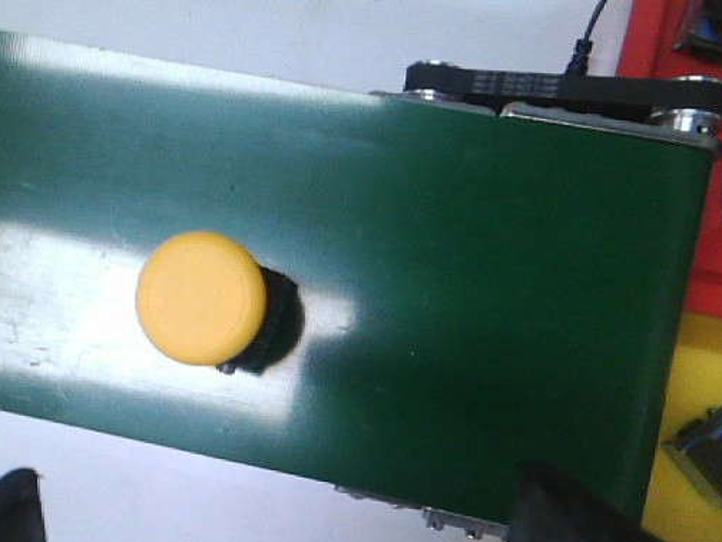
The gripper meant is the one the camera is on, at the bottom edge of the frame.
Query: Tell me the sideways distance I'd have to cover to line up with the yellow button at pixel (201, 293). [mm] Leave out the unit. Positive means right.
Result: -25
Query: Am I, at my fingertips, closer than 500 mm to the yellow tray at pixel (704, 531)?
Result: yes
Query: What's the left-right and up-down distance between where the gripper is pointing and the red tray at pixel (646, 56), in mm? Leave out the unit. Use signs: + is right and up.
Result: [148, 72]
